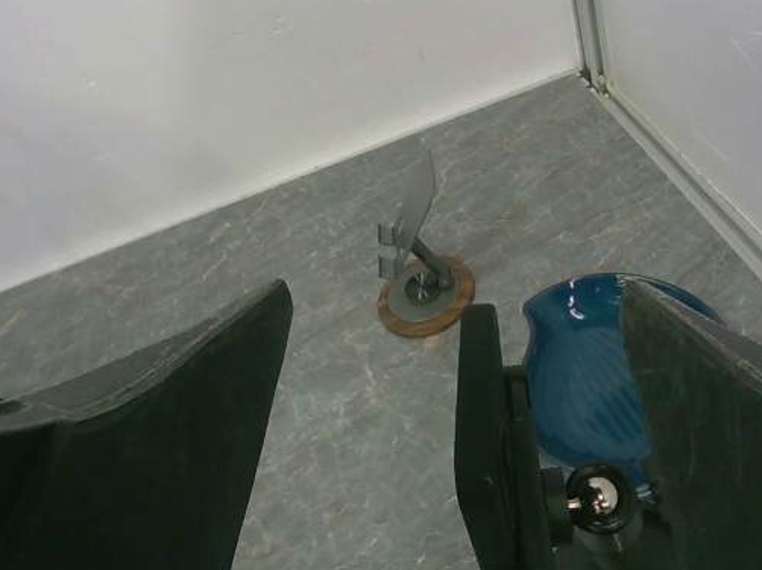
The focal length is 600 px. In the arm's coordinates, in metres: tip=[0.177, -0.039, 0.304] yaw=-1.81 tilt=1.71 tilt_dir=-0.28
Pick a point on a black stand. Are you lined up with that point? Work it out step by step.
Black stand: at (486, 440)
Going straight down, the gripper lands at: (507, 412)
Offset right in the image ≈ -0.005 m
Offset up in the image ≈ -0.012 m
Image right, in the arm's axes = (cos(yaw), sin(yaw)) = (cos(-1.81), sin(-1.81)) = (-0.237, -0.972)
Image up, in the arm's axes = (-sin(yaw), cos(yaw)) = (0.972, -0.237)
Move = offset right · image right + offset up · image up = -0.005 · (-0.237, -0.972) + (-0.012) · (0.972, -0.237) = (-0.010, 0.008) m
Goal = tip + move = (0.177, -0.039) + (-0.010, 0.008) = (0.167, -0.031) m
Length of the move = √((-0.010)² + 0.008²) = 0.013 m
Lined up (within 0.02 m)? 0.013 < 0.02, so yes
